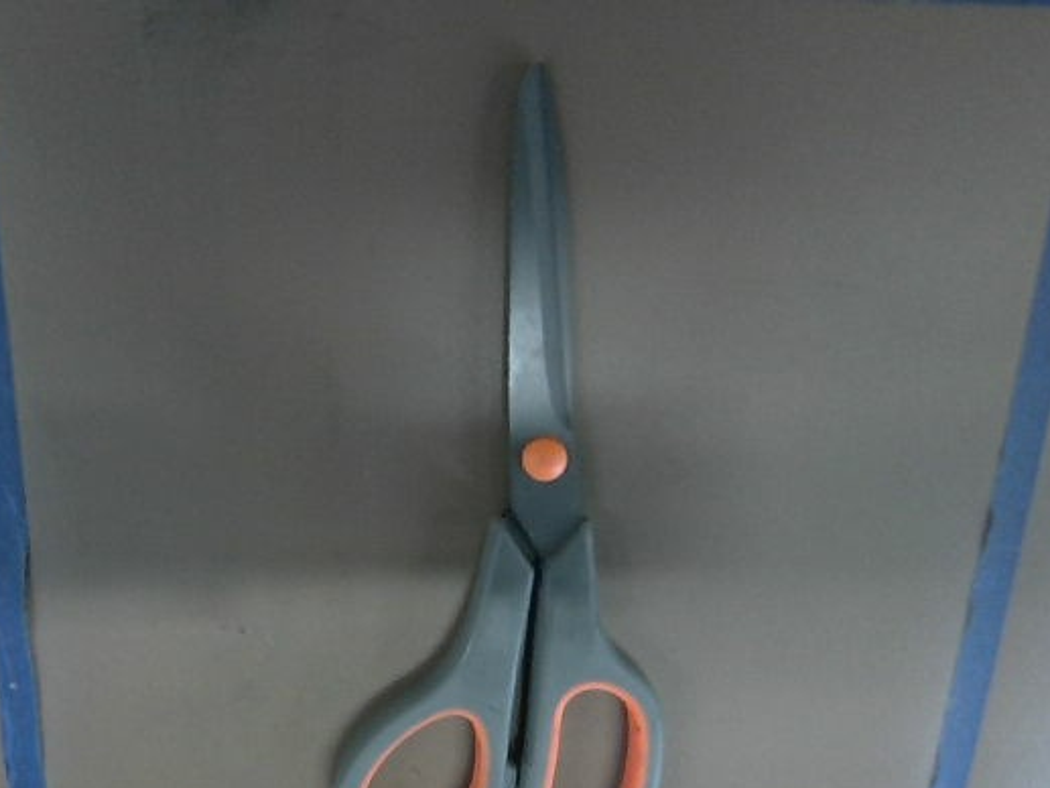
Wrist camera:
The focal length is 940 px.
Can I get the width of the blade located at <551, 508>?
1.4 centimetres
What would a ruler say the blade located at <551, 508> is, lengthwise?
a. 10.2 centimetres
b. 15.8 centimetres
a. 10.2 centimetres
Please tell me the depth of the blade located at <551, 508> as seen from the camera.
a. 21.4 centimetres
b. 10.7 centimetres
a. 21.4 centimetres
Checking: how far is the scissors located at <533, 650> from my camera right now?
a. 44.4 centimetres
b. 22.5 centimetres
b. 22.5 centimetres
